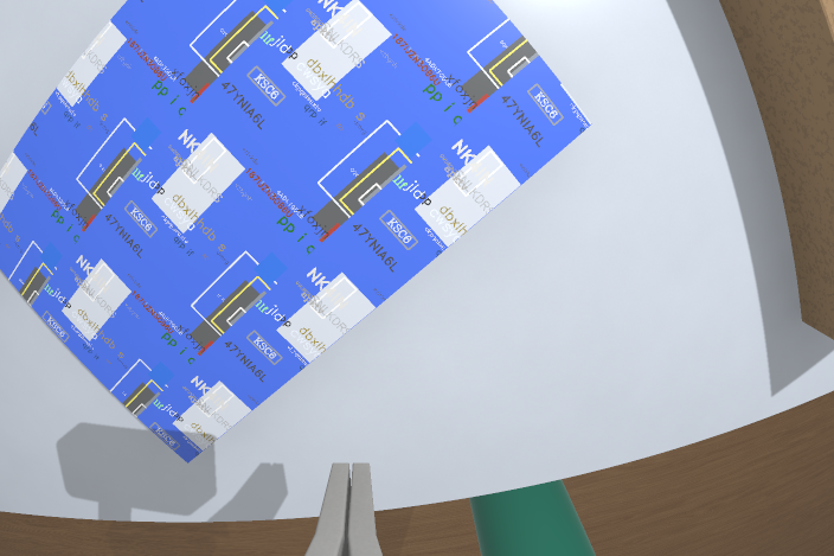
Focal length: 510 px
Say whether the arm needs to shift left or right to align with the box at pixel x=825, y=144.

right

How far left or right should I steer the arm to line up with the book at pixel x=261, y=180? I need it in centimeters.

left: 3.5

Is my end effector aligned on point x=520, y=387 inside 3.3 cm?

Nope.

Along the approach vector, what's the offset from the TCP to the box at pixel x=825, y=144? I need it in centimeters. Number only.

4.9

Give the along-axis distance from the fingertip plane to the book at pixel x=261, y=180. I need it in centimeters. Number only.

7.1

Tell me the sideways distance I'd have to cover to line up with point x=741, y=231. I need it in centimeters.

right: 17.8

